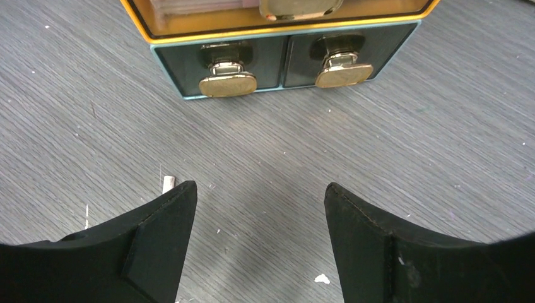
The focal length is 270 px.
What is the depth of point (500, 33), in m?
0.25
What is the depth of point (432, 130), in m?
0.23
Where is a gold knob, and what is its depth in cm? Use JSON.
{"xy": [229, 82], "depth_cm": 17.9}
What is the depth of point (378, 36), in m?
0.17
